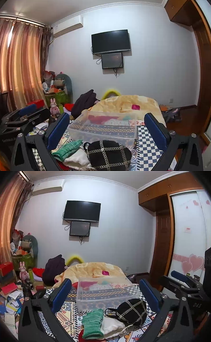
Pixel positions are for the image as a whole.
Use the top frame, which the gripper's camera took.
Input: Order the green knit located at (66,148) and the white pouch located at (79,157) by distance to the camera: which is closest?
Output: The white pouch
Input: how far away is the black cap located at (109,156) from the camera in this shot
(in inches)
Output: 6.7 inches
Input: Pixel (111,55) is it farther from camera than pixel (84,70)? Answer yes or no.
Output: No
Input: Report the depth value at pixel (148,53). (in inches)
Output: 58.2 inches
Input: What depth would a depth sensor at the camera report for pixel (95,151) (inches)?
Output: 7.3 inches
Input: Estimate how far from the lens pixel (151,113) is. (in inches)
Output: 28.1 inches
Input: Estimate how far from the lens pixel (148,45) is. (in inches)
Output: 57.1 inches
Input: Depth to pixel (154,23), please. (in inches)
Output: 51.6 inches
